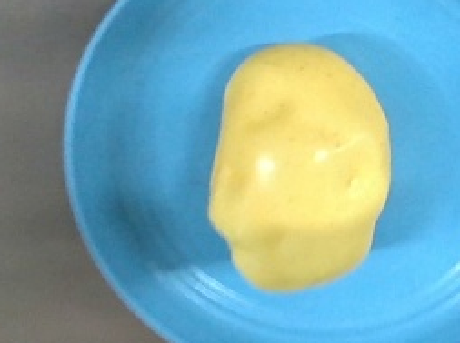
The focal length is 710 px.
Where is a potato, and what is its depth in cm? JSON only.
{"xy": [300, 164], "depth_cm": 23.9}
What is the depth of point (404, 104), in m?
0.280
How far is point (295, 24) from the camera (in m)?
0.276
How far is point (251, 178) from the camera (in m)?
0.240
